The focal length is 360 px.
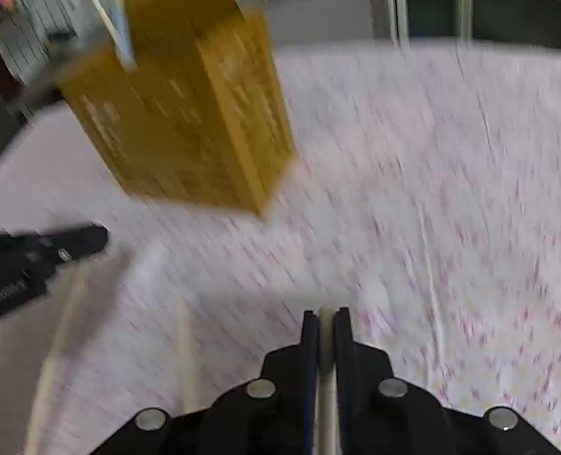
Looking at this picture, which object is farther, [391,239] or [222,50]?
[391,239]

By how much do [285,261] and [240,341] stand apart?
6.0cm

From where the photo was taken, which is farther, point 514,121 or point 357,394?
point 514,121

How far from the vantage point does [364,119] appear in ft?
0.99

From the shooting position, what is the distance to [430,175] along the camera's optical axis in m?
0.24

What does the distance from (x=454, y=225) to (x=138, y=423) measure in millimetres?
211

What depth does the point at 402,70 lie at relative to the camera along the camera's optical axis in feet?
1.12

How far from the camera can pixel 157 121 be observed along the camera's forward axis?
21.9cm

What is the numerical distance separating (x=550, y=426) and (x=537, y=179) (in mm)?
176

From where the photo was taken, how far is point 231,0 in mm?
209

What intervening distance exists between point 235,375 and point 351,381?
0.12 m

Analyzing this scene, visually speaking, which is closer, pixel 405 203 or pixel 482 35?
pixel 405 203

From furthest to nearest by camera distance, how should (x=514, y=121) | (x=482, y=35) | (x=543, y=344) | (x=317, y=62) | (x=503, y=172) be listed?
(x=482, y=35)
(x=317, y=62)
(x=514, y=121)
(x=503, y=172)
(x=543, y=344)

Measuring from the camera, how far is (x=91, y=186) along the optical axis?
1.135 feet

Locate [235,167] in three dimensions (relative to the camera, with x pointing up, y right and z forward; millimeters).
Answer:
(39, -29, 231)

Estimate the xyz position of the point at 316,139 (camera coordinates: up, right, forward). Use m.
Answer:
(0.075, 0.030, 0.300)

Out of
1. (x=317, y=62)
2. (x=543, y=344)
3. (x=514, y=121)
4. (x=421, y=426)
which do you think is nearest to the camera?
(x=421, y=426)

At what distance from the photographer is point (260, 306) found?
216 millimetres

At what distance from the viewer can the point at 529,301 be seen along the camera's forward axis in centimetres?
16.6

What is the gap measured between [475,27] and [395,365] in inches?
54.78

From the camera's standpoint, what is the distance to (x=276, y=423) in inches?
2.83

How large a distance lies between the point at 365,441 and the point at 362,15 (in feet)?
4.24

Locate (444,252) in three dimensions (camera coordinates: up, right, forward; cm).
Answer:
(-1.6, 10.0, 20.4)
